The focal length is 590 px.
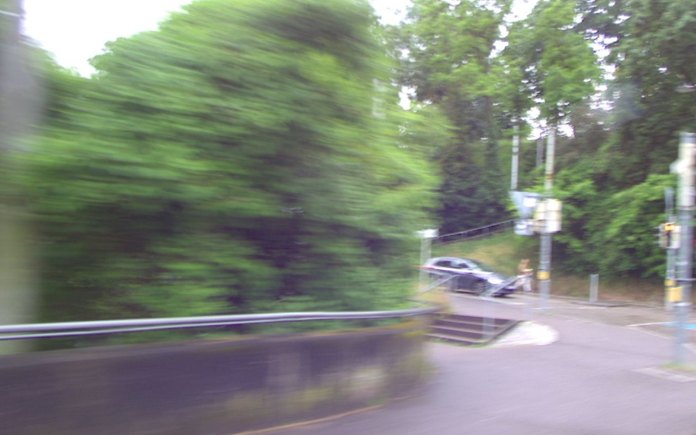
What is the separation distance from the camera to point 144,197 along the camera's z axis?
511cm

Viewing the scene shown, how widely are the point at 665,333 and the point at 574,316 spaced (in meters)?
3.37

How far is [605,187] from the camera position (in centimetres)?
3281

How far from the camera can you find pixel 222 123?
191 inches

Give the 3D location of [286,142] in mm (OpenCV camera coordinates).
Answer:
(-550, -642, 5354)

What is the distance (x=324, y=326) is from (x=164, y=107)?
8.28 ft

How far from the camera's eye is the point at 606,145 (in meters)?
32.3

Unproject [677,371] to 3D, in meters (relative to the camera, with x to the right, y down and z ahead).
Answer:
(4.29, 1.92, 7.38)

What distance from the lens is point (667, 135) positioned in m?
28.5

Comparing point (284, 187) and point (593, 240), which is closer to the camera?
point (284, 187)

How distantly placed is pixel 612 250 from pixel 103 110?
97.1ft

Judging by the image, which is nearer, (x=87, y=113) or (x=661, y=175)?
(x=87, y=113)

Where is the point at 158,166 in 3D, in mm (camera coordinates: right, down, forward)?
(-1398, -357, 4425)

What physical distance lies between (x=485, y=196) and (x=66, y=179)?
123 feet

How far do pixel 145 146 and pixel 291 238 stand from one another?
6.84 feet

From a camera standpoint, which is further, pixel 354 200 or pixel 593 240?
pixel 593 240

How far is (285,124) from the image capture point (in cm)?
508

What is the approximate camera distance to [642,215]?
29.3 metres

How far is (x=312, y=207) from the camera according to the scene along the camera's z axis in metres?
5.16

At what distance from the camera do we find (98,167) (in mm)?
4351

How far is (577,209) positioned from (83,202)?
102ft

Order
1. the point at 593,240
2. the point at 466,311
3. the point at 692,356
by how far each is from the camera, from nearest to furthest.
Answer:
the point at 692,356 → the point at 466,311 → the point at 593,240

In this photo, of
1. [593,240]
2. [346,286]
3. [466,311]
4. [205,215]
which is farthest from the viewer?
[593,240]
